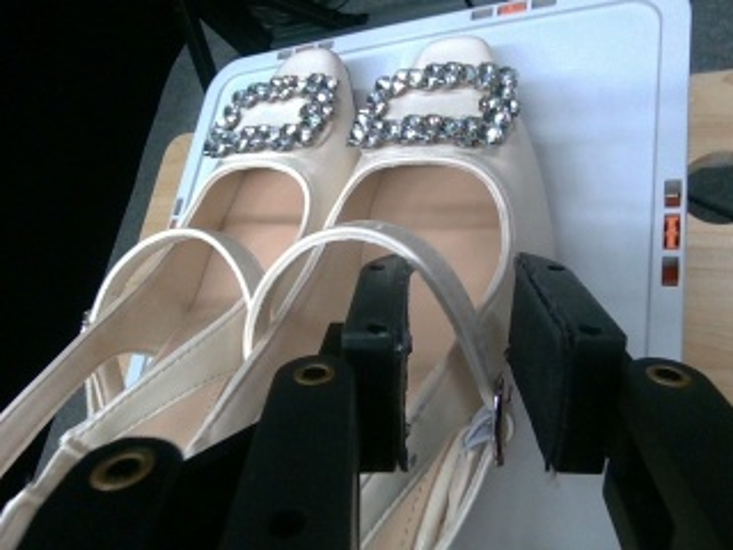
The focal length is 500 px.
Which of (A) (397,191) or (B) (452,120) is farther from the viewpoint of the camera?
(A) (397,191)

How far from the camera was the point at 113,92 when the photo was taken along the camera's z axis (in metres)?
1.428

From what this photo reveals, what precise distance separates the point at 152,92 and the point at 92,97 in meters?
0.188

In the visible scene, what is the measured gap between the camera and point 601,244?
16.4 centimetres

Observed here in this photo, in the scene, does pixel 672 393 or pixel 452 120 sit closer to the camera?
pixel 672 393

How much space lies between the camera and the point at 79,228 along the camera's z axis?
1.415m

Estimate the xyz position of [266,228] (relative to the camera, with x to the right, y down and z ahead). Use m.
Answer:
(-0.041, -0.020, 0.211)

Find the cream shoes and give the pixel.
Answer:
(431, 230)

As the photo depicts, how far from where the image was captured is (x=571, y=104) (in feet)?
0.606

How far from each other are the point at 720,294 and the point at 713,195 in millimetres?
88

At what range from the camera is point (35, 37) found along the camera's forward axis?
125.4cm

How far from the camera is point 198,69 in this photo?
1.458 meters

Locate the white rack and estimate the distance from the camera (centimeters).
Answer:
[603,138], 17.5 centimeters

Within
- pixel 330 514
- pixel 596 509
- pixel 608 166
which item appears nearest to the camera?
pixel 330 514

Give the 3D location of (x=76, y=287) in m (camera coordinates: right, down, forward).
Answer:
(-0.793, 0.034, 1.441)

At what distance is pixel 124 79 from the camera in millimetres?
1452

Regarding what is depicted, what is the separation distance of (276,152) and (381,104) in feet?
0.143

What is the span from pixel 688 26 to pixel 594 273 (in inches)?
3.78

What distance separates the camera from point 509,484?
15.8 cm
